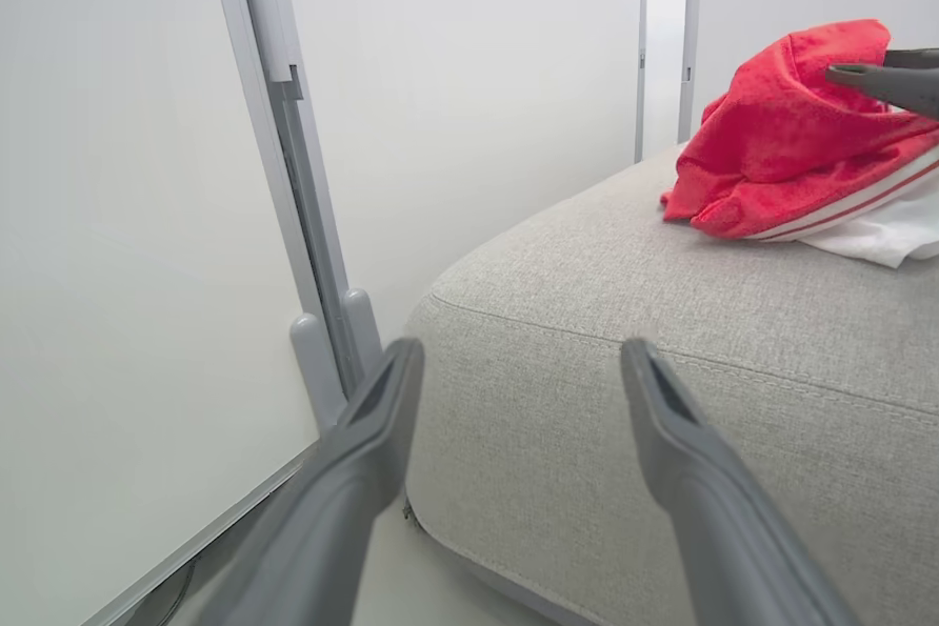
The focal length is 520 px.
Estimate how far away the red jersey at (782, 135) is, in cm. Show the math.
Real span ≈ 14.8 cm
Edge pixels: (740, 66), (859, 259)
Span in pixels = sqrt((859 - 740)^2 + (259 - 66)^2) = 227 px
Depth = focal length * real span / span in pixels = 520 * 14.8 / 227 = 33.9 cm
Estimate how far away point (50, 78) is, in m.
0.361
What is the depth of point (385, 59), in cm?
64.0
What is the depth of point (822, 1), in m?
1.126
